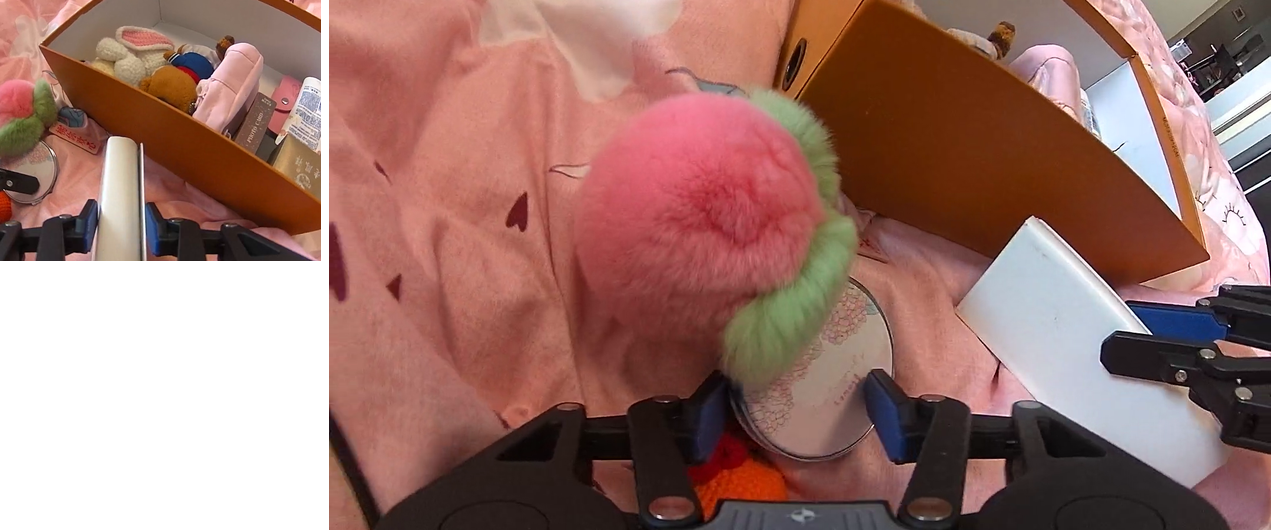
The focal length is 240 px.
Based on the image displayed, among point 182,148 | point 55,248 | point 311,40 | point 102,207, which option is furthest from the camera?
point 311,40

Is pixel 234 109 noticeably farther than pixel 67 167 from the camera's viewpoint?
No

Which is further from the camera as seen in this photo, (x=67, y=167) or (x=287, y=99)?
(x=287, y=99)

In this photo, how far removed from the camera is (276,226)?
0.195m

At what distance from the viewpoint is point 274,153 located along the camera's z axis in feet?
0.745

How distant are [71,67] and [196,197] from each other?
6.95 inches

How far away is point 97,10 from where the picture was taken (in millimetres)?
255

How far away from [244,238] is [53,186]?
20.2cm

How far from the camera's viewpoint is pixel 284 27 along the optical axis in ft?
0.878

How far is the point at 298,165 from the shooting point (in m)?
0.194

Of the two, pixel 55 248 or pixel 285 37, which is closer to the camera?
pixel 55 248

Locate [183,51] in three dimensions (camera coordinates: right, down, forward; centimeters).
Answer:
(3.1, -9.9, 29.9)

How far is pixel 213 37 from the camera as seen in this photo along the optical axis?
36.1 centimetres

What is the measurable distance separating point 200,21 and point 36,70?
26.0cm

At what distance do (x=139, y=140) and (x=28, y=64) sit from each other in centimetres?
22.8

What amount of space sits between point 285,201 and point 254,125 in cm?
8.9

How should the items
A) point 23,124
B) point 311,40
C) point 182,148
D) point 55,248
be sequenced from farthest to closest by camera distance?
1. point 311,40
2. point 23,124
3. point 182,148
4. point 55,248

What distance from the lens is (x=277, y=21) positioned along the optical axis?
268 mm

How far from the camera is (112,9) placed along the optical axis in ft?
0.906

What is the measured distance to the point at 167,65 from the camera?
26.8cm

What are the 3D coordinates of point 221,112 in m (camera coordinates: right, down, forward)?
(0.053, -0.016, 0.209)

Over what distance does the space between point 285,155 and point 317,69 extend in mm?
169

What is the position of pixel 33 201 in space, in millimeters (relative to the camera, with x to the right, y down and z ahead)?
(-130, 73, 222)
